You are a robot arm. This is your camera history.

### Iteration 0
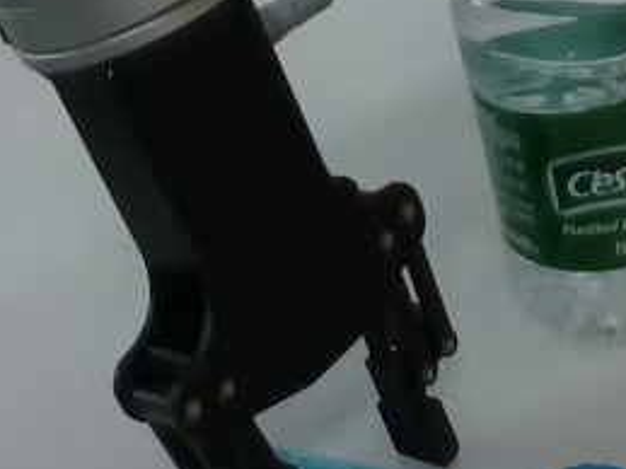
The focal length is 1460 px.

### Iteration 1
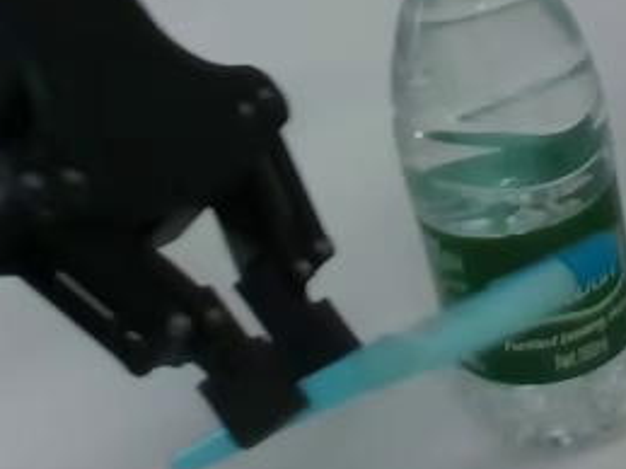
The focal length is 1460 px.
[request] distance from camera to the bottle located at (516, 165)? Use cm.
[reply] Approximately 38.9 cm
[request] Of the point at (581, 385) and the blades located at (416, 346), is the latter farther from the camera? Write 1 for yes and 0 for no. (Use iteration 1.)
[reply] 0
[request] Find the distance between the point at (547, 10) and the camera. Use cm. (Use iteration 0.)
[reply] Approximately 35.9 cm
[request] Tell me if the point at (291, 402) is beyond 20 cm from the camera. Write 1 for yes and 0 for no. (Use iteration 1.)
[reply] 1
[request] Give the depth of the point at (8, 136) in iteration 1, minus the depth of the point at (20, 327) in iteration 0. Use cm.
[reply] -16.9 cm
